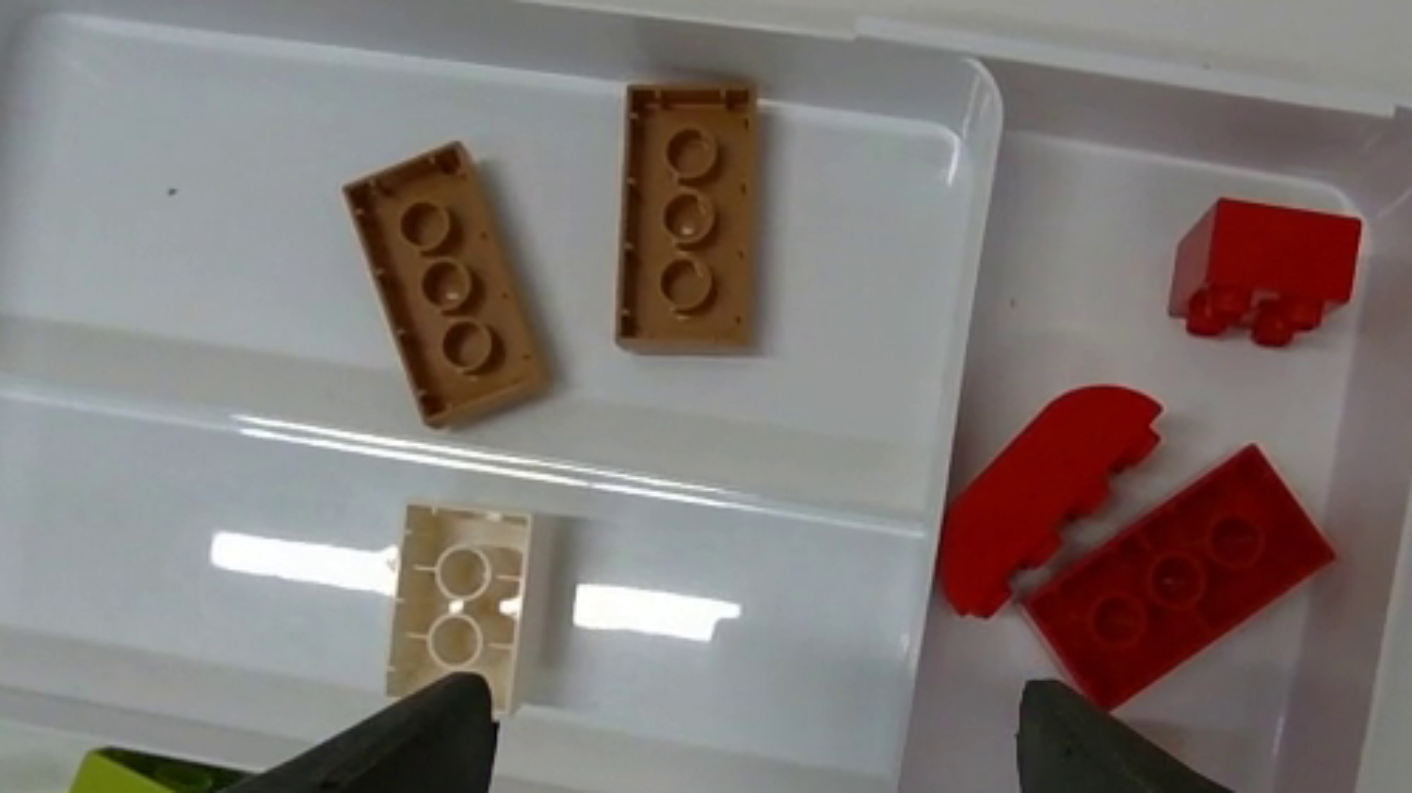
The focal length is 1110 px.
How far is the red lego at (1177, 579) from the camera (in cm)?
25.2
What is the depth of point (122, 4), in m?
0.283
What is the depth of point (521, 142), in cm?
28.2
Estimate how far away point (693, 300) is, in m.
0.266
